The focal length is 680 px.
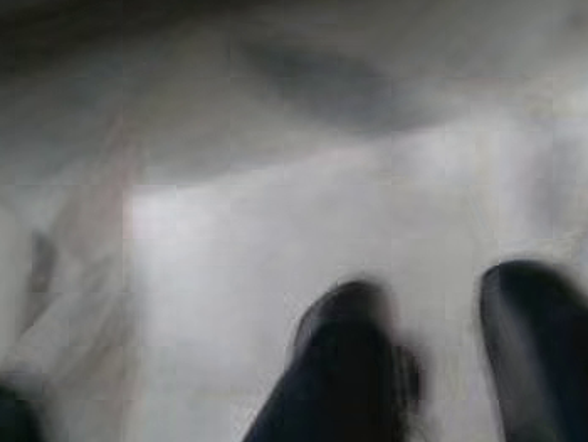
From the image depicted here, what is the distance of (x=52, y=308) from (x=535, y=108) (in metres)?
0.467

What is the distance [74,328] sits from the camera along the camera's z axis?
609mm

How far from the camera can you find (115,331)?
604 mm

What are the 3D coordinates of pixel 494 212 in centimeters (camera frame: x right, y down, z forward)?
(17.5, -0.7, 57.8)

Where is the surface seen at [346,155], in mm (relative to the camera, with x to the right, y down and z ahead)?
(47, -58, 599)

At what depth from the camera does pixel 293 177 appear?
0.603 meters

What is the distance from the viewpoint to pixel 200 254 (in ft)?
1.979

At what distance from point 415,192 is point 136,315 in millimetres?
270

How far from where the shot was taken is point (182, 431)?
59.0 centimetres

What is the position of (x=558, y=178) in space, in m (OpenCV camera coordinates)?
(0.231, -0.037, 0.575)

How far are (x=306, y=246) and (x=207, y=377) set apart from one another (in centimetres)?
14.5

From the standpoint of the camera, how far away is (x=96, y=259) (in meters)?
0.617

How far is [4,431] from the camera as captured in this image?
0.576 meters

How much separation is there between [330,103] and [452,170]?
126 mm

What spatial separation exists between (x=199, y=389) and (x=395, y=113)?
0.301 meters

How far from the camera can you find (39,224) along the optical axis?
25.25 inches

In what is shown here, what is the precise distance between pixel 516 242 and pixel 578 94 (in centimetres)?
14.3

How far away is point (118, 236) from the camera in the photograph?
618 mm
